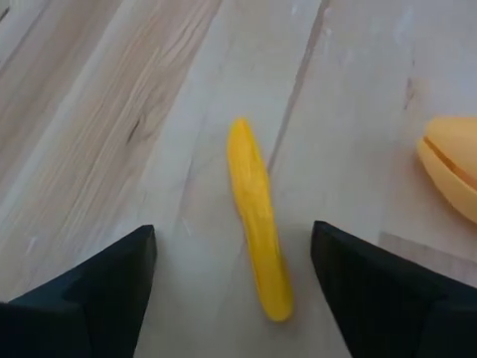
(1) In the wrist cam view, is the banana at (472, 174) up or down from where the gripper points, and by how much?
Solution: Up: 0.9 in.
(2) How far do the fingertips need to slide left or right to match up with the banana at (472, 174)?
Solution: Right: 2.9 in.
